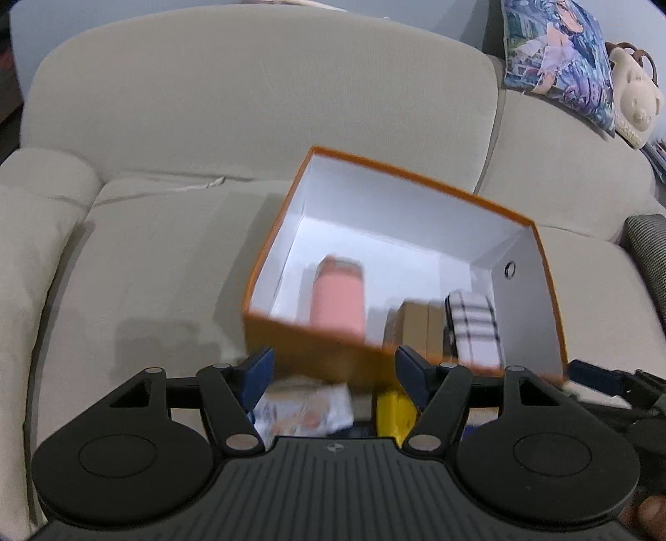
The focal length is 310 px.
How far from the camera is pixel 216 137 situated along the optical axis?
1.434 feet

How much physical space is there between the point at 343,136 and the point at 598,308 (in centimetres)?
59.0

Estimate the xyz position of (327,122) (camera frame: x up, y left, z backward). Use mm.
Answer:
(240, 8, -445)

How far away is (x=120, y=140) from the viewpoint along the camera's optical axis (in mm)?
413

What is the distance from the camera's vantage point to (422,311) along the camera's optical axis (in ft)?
0.962

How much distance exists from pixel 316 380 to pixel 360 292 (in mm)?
96

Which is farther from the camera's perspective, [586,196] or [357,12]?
[586,196]

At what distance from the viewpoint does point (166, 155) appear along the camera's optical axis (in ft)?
1.450

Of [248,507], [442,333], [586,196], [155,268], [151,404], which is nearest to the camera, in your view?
[248,507]

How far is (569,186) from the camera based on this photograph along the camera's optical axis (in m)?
0.533

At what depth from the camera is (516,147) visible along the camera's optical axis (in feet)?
1.595

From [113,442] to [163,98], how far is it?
0.518 metres

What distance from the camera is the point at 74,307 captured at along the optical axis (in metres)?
0.293

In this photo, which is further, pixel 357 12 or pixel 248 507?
pixel 357 12

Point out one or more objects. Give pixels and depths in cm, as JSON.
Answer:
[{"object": "brown carton", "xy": [412, 329], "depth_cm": 28.0}, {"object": "pink can", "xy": [338, 296], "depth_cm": 29.6}, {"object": "plaid case", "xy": [475, 325], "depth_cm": 28.4}, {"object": "printed packet", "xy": [304, 410], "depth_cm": 25.7}]

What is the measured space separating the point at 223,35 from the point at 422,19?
408 mm

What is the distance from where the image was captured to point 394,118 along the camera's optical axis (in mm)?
450

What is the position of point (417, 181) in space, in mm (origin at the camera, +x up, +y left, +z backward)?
(106, -95, -329)
